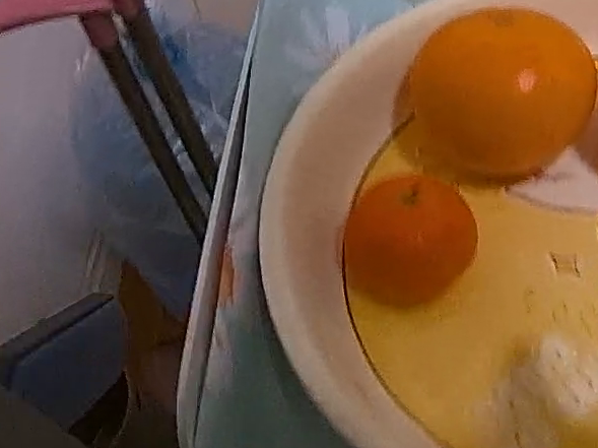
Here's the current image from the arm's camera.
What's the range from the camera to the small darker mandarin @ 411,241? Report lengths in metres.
0.200

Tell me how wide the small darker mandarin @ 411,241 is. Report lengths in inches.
1.5

